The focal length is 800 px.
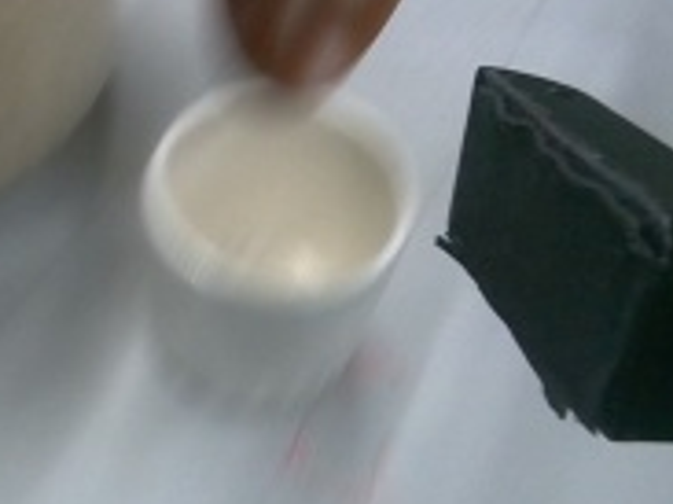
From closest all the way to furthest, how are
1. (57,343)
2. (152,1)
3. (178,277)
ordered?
(178,277)
(57,343)
(152,1)

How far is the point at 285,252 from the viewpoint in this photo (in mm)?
208

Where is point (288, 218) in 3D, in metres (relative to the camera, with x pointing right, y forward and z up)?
(-0.013, 0.210, 0.009)

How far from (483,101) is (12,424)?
0.545ft

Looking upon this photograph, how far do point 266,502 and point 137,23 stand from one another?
0.193 m

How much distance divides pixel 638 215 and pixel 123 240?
0.194 meters

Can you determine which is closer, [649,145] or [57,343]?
[649,145]

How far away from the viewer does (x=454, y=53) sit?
0.332 meters

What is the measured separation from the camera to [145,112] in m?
0.285

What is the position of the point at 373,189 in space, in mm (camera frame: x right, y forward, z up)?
(8, 204, 16)

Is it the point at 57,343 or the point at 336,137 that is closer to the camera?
the point at 336,137

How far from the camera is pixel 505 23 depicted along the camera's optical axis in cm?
34.7

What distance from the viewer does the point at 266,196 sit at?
0.687ft

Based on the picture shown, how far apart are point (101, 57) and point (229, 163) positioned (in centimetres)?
7.2

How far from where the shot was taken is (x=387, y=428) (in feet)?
0.783

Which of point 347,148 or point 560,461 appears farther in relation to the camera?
point 560,461

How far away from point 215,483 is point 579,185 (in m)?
0.155

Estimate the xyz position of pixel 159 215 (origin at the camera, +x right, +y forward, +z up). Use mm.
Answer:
(-41, 180, 8)

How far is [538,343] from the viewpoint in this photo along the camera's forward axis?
4.09 inches

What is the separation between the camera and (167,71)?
0.979ft

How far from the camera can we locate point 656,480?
248mm

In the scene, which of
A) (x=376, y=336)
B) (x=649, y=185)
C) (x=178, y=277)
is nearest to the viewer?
(x=649, y=185)
